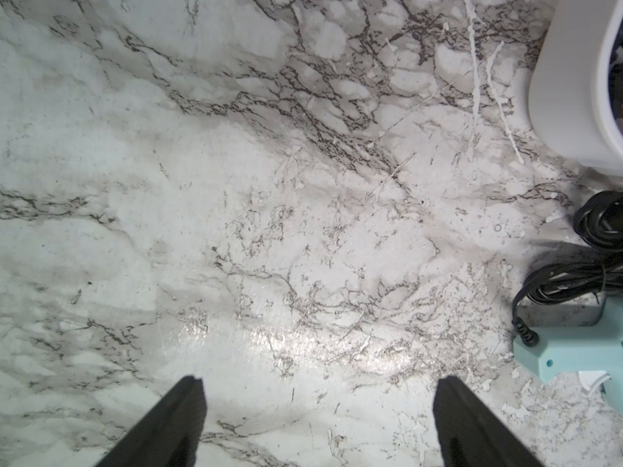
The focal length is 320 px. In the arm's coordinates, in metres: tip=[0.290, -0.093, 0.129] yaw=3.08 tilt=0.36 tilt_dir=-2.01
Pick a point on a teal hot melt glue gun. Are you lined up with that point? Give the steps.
Teal hot melt glue gun: pixel (612, 349)
Spot straight below the gripper: (289, 266)
Gap right in the image ≈ 0.223 m
Gap up in the image ≈ -0.056 m
Image right, in the arm's axes = (cos(yaw), sin(yaw)) = (cos(3.08), sin(3.08)) = (-0.998, 0.062)
Image up, in the arm's axes = (-sin(yaw), cos(yaw)) = (-0.062, -0.998)
Move = gap right × image right + gap up × image up = 0.223 × (-0.998, 0.062) + (-0.056) × (-0.062, -0.998) = (-0.219, 0.070) m
New position = tip + move = (0.290, -0.093) + (-0.219, 0.070) = (0.071, -0.023) m
Length of the move = √((-0.219)² + 0.070²) = 0.230 m
Lined up (within 0.02 m)? 0.230 ≥ 0.02, so no
